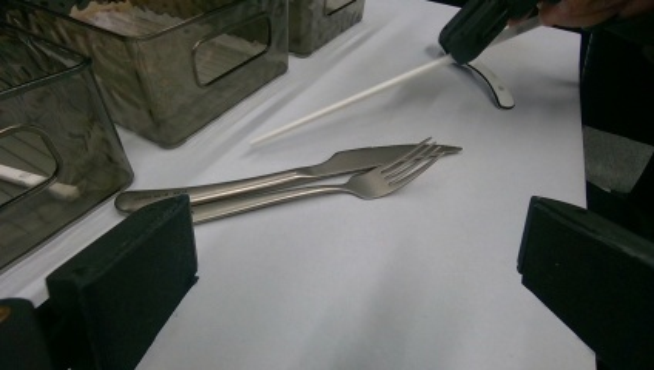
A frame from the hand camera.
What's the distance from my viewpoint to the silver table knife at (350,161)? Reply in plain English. The camera sees the silver table knife at (350,161) at a depth of 0.229 m.
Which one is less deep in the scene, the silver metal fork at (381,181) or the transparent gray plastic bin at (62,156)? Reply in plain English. Comparing the silver metal fork at (381,181) with the transparent gray plastic bin at (62,156), the nearer to the camera is the transparent gray plastic bin.
